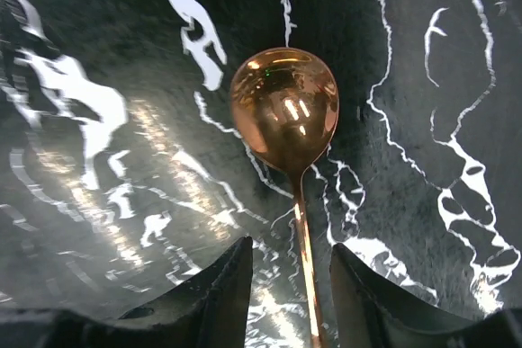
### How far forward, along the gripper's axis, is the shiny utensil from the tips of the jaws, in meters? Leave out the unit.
0.029

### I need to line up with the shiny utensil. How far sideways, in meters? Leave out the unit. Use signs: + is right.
-0.001

